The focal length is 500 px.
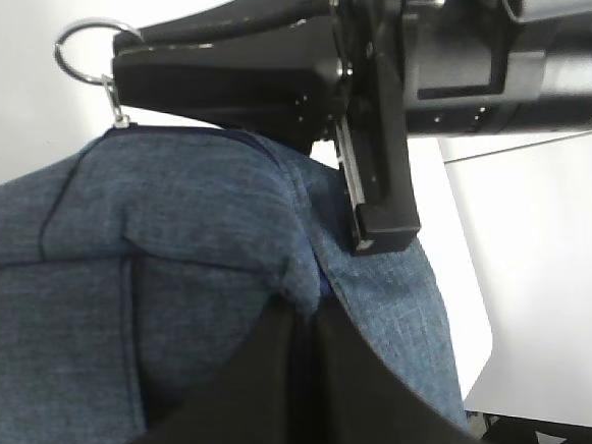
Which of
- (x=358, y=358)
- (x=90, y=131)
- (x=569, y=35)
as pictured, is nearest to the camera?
(x=358, y=358)

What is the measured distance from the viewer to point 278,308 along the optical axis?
0.108 meters

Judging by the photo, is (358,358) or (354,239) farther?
(354,239)

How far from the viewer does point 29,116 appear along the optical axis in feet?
0.959

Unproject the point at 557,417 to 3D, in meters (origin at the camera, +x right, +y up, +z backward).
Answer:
(0.374, -0.279, -0.730)

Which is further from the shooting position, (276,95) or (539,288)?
(539,288)

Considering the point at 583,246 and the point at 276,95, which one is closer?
the point at 276,95

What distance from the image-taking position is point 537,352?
71.8 cm

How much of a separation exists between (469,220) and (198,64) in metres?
0.630

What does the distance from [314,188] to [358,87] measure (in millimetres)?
34

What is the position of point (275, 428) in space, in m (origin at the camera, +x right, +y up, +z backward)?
(-0.003, -0.027, -0.066)

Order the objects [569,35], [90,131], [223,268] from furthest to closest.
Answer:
[90,131]
[569,35]
[223,268]

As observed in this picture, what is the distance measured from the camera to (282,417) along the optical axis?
7.0 cm

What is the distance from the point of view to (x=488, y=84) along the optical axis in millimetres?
171

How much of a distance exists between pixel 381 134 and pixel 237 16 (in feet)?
0.190

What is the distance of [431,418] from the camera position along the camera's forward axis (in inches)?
2.79

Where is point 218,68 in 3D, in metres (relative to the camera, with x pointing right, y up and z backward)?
(-0.023, 0.045, -0.148)

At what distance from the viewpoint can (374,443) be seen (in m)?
0.062

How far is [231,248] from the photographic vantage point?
0.122 metres

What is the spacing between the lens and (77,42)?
0.323 meters

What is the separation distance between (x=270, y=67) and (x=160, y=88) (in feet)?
0.114

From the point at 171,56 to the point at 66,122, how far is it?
0.192 metres

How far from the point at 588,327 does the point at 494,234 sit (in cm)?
16.5
